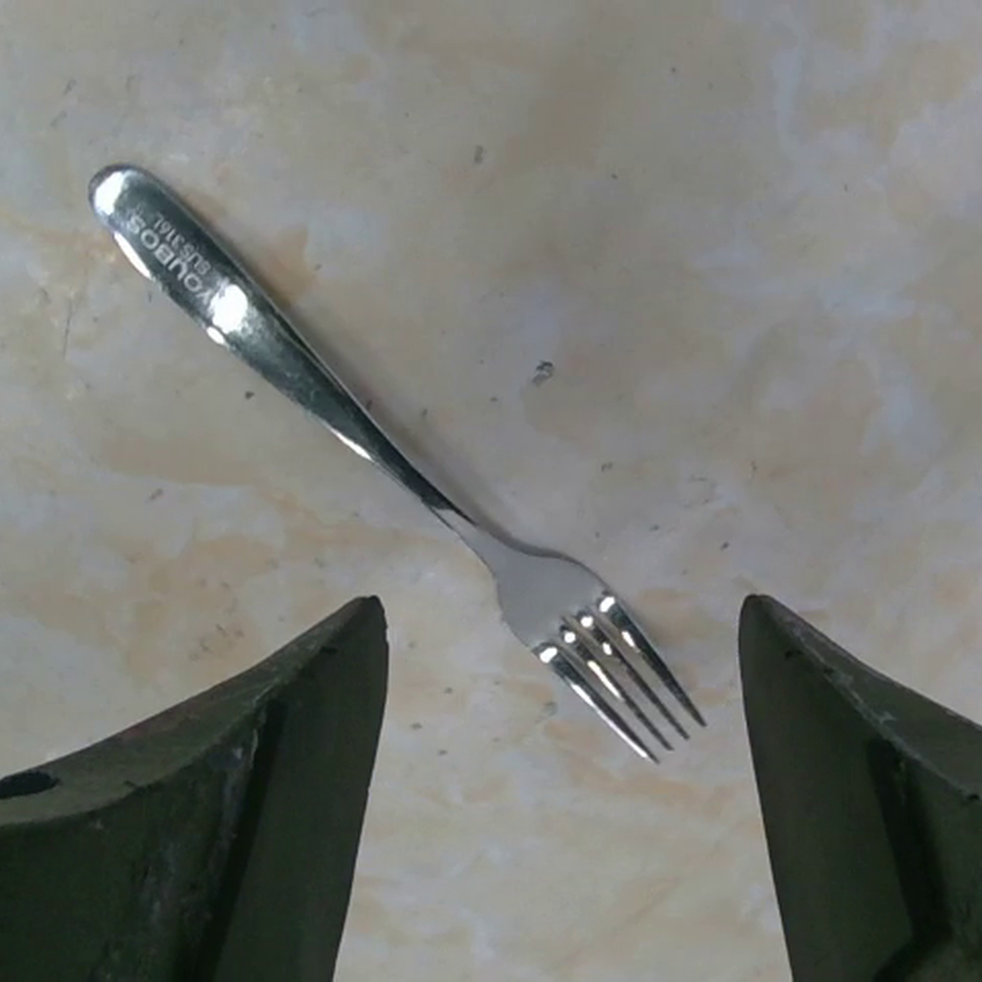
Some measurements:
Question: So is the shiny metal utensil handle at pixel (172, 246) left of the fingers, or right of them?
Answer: left

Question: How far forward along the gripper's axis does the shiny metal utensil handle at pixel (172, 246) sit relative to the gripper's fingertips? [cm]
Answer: approximately 6.1 cm

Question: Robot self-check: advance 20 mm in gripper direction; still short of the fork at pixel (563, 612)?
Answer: yes

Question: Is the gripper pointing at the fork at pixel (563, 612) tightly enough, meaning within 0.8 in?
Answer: no

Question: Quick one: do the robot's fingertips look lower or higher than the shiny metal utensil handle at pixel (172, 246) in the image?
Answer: lower

